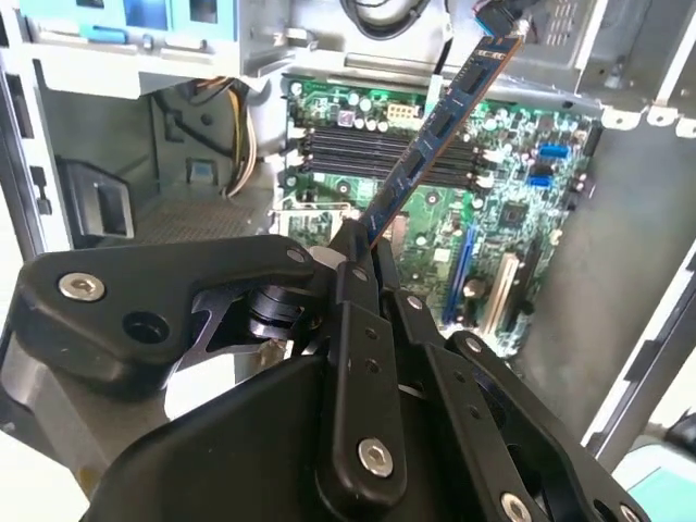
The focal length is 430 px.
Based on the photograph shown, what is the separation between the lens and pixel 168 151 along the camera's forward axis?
354 mm

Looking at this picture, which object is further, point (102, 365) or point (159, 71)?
point (159, 71)

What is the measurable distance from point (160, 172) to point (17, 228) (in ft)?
0.55

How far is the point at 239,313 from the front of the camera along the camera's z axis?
10.4cm

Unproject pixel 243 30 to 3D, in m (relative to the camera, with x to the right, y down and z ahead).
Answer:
(-0.044, -0.097, 0.181)

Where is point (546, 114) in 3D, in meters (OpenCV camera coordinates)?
(0.152, -0.111, 0.326)

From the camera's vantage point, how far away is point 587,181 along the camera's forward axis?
1.130 ft

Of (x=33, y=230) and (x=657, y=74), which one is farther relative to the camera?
(x=657, y=74)

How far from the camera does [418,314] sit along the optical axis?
4.62 inches

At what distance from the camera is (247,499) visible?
5.6 cm

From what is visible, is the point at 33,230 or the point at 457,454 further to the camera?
the point at 33,230

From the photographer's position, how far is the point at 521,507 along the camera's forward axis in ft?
0.21

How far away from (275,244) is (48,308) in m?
0.06

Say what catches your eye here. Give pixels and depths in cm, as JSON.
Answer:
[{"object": "ram", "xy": [436, 129], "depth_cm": 14.6}]

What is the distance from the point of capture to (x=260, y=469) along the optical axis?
0.199 feet

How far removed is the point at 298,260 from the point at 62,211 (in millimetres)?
159

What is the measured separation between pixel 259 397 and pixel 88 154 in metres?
0.22

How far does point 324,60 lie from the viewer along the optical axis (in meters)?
0.32
